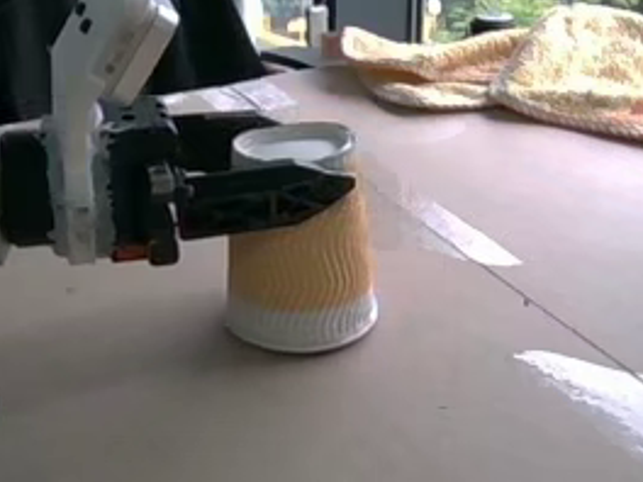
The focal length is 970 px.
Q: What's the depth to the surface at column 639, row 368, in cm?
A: About 40.7 cm.
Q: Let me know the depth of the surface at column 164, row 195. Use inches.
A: About 14.1 in.
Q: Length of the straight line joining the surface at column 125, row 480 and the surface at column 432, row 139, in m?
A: About 0.358 m.
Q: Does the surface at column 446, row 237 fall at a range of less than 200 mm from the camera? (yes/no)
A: No.
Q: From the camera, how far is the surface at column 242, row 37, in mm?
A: About 1160 mm.
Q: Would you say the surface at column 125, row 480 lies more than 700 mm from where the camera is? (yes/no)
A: No.
